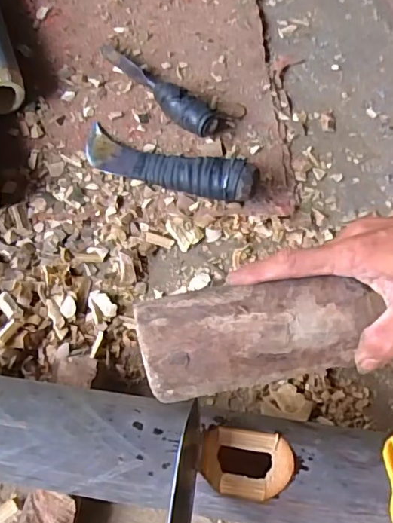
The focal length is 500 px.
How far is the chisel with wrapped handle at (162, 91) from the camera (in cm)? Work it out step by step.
Opposite edges: (102, 53), (219, 128)
Real size ≈ 17.2 cm
Apparent size = sqrt((219 - 102)^2 + (128 - 53)^2) = 139 px
Distance from the camera = focal length * real size / apparent size = 500 * 17.2 / 139 = 61.9 cm
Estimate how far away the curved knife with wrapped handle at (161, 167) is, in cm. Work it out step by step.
Opposite edges: (85, 145), (256, 187)
Real size ≈ 19.6 cm
Apparent size = sqrt((256 - 85)^2 + (187 - 145)^2) = 176 px
Distance from the camera = focal length * real size / apparent size = 500 * 19.6 / 176 = 55.7 cm
